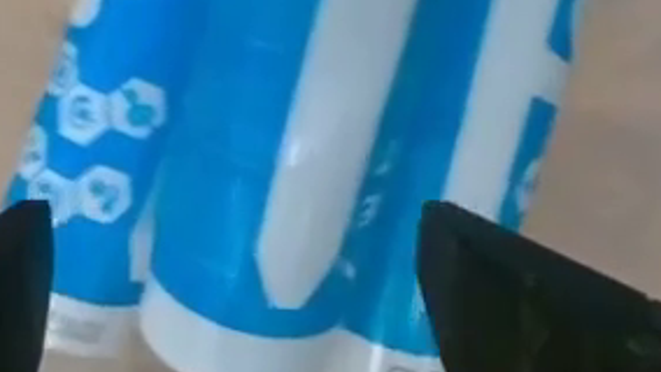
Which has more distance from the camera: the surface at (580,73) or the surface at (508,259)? the surface at (580,73)
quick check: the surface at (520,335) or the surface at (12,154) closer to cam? the surface at (520,335)
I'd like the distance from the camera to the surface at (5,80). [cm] 21.9 centimetres
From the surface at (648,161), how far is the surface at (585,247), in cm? 3.2 centimetres
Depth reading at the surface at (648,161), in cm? 25.0 centimetres
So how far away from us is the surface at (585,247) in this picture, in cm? 24.8 centimetres
